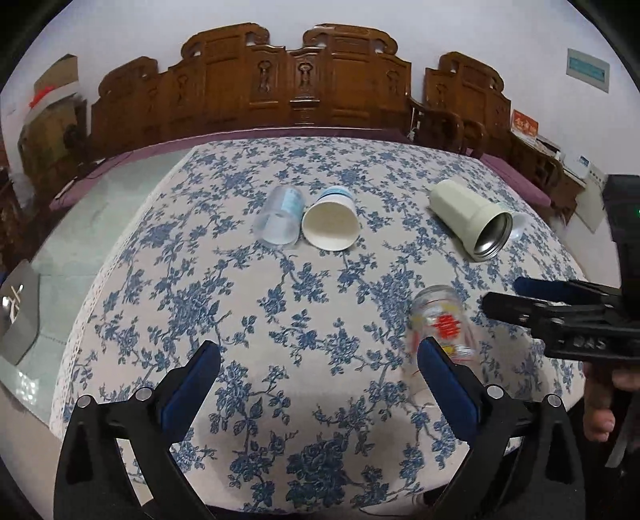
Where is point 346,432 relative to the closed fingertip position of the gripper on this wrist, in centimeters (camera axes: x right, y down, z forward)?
(2.2, 9.8, 4.1)

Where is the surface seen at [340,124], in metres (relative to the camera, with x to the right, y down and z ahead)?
(0.112, -0.810, 1.170)

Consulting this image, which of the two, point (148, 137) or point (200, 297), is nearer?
point (200, 297)

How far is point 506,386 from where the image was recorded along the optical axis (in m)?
0.19

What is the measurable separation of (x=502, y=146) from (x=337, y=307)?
5.870ft

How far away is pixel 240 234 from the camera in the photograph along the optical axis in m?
0.34

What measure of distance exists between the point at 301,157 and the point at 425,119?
2.658 ft

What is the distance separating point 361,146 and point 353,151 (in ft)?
0.20

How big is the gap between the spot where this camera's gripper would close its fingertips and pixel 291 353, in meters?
0.10

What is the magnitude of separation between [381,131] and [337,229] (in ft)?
3.74

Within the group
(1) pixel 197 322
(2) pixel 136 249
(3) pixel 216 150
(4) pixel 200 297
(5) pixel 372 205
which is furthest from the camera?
(3) pixel 216 150

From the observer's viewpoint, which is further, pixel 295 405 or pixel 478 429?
pixel 295 405

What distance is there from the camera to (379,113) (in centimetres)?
113.8

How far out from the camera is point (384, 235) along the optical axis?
1.145 feet

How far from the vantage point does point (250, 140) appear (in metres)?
0.63

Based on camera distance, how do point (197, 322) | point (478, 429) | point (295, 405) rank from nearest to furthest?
point (478, 429), point (295, 405), point (197, 322)

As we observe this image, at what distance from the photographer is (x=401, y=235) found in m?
0.35

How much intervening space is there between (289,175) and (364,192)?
0.515ft

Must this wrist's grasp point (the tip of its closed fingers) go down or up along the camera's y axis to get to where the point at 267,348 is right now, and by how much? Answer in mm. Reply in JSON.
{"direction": "down", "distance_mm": 38}

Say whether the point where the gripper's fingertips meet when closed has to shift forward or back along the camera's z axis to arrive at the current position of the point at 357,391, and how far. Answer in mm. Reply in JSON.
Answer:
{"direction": "forward", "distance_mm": 68}

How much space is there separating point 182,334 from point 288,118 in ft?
4.20

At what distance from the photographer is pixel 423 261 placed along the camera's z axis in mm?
315

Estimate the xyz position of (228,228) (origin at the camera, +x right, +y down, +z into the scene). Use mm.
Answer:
(-136, -65, 345)

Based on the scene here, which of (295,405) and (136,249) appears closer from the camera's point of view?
(295,405)

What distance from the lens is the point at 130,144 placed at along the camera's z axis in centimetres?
106.8

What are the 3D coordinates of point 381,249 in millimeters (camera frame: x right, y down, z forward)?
(84, -31, 327)

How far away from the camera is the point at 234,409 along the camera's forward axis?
0.18 meters
